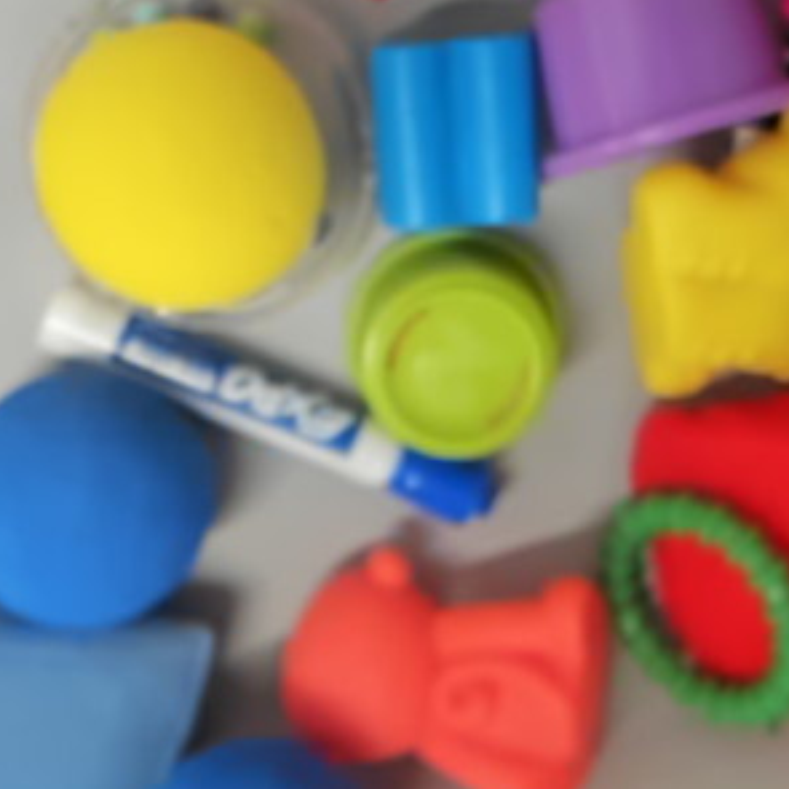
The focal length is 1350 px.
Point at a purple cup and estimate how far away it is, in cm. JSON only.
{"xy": [659, 38], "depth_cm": 27.8}
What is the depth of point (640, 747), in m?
0.368
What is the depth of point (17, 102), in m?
0.331
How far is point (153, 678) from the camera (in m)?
0.342
